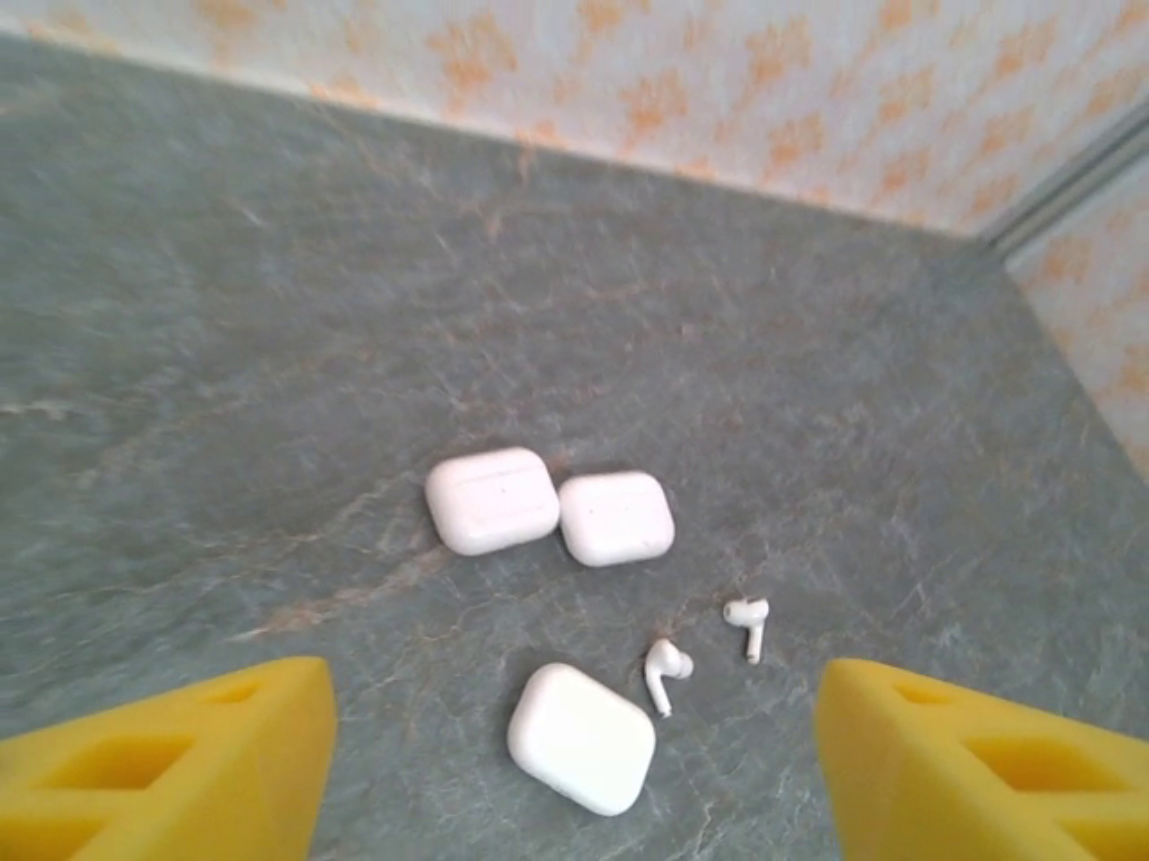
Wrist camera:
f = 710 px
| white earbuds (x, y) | 663,659 |
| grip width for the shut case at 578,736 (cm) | 6.0 |
